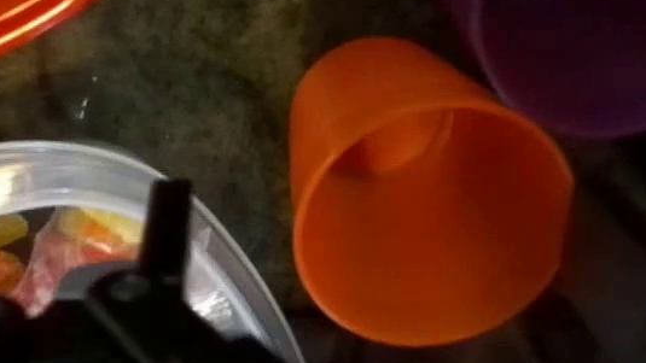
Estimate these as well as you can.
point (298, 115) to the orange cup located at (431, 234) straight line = 0.056 meters
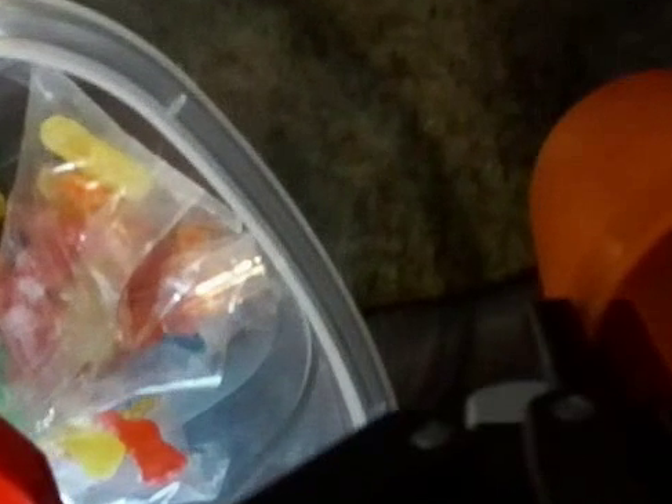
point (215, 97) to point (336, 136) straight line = 0.035 meters
